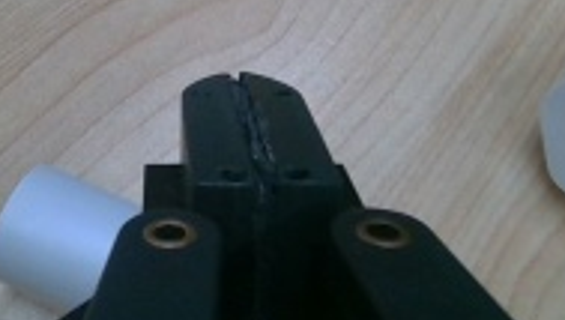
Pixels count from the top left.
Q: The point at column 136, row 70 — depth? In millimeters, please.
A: 161
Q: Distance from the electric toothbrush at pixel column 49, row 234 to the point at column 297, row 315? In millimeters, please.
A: 64
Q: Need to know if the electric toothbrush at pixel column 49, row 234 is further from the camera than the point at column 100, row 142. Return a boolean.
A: false
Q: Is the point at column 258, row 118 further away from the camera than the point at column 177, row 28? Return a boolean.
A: false
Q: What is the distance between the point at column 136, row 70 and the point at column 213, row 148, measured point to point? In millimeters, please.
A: 84
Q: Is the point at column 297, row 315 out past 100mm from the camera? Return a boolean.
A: false
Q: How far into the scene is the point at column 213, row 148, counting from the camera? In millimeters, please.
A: 85
